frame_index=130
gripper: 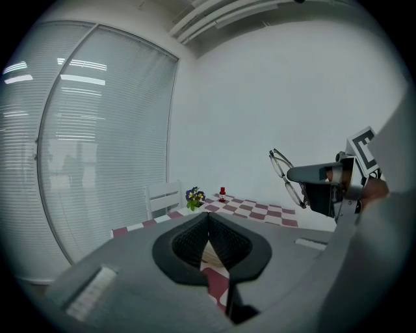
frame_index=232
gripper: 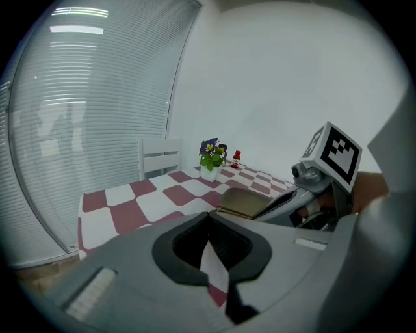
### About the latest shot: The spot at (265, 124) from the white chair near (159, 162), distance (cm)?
Looks like 79.1 cm.

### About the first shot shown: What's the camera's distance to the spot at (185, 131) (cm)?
109.6 cm from the camera.

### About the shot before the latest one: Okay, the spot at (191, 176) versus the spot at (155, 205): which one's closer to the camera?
It looks like the spot at (155, 205) is nearer.

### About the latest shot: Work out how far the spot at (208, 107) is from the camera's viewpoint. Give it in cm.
76.1 cm from the camera.

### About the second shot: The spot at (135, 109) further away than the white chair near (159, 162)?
Nope

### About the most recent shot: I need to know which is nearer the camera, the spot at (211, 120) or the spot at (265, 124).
The spot at (265, 124) is closer to the camera.

